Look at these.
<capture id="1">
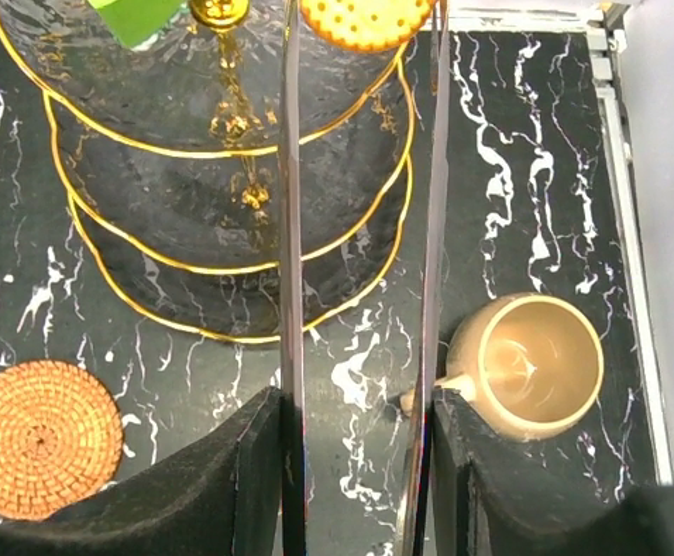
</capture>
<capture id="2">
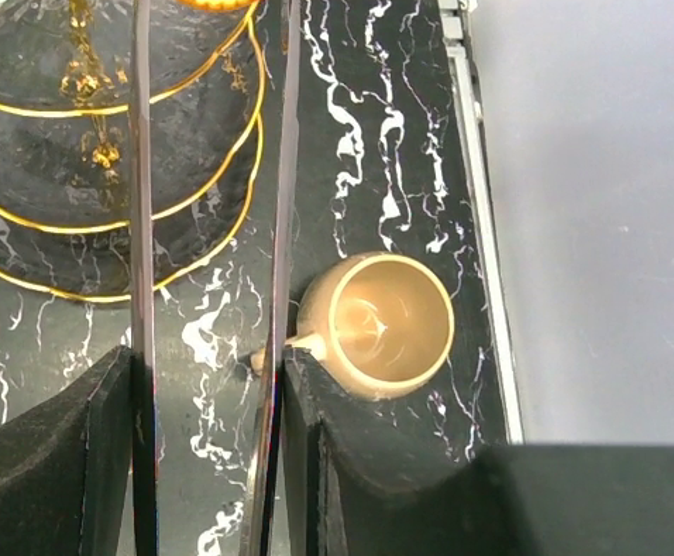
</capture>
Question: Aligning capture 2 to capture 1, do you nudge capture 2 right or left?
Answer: Right.

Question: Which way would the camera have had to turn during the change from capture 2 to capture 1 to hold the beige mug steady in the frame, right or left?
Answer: Right.

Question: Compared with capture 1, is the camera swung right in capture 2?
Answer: Yes.

